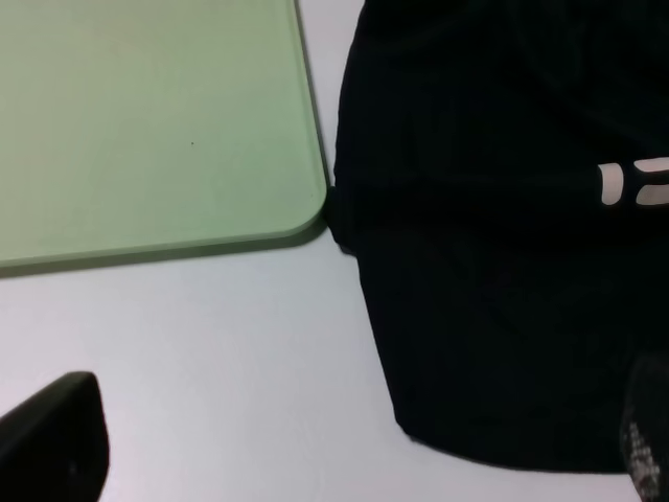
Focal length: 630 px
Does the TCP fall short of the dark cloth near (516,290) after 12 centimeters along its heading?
yep
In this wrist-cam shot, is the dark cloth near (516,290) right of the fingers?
yep
